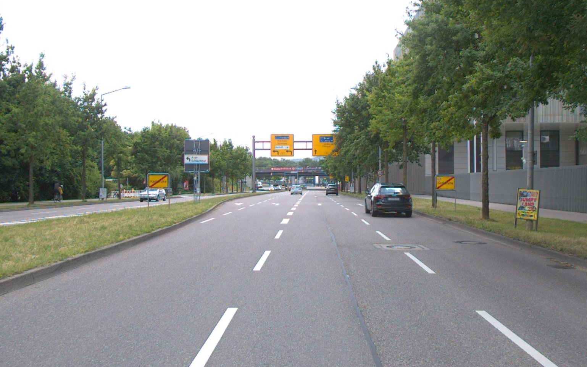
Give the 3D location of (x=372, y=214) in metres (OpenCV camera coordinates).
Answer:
(3.50, 1.33, 27.10)

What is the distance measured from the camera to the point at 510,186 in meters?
40.5

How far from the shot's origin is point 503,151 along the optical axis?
71.3 metres

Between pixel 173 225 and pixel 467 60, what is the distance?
1132 centimetres

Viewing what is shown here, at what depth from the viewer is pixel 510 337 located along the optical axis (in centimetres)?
607

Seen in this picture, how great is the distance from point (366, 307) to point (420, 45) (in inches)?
682

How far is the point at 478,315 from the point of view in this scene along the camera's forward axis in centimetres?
695

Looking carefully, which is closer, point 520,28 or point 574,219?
point 520,28

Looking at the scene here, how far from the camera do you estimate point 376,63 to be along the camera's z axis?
51.3 metres

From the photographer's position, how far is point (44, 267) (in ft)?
31.0

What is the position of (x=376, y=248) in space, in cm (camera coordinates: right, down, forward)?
(186, 138, 1383)

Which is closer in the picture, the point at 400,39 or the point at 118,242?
the point at 118,242

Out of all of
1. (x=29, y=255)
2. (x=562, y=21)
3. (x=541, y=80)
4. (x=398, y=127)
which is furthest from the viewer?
(x=398, y=127)

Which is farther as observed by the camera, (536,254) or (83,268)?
(536,254)

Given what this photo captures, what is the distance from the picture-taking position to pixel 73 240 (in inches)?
503

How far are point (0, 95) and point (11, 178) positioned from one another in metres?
21.9

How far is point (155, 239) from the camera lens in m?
15.6

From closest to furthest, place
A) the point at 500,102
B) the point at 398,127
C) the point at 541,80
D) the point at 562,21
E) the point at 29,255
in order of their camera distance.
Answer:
the point at 29,255 < the point at 562,21 < the point at 541,80 < the point at 500,102 < the point at 398,127

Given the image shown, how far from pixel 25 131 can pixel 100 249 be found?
36.1m

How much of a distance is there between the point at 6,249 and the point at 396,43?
15735 millimetres

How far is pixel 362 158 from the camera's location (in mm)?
72689

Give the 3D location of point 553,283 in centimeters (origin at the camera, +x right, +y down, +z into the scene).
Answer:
(398, 146, 927)

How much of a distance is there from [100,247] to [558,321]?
8651mm
